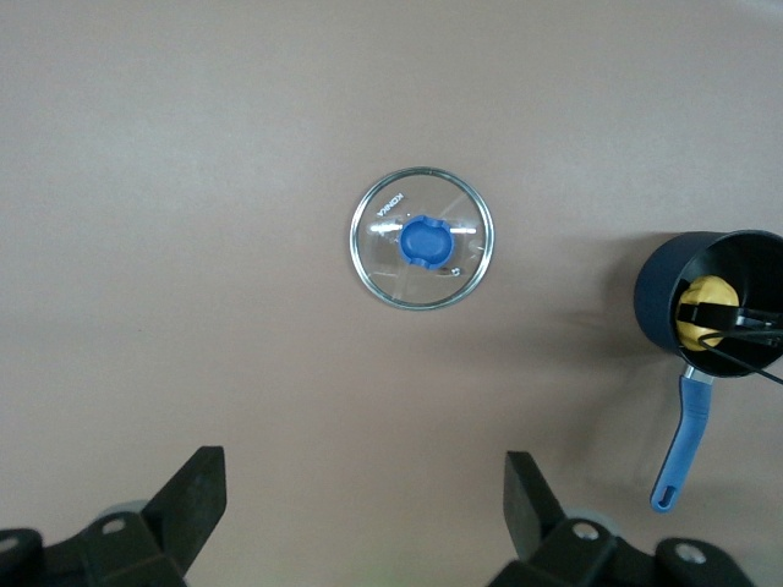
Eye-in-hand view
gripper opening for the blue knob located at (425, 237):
61 millimeters
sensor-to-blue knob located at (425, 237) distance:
525 millimeters
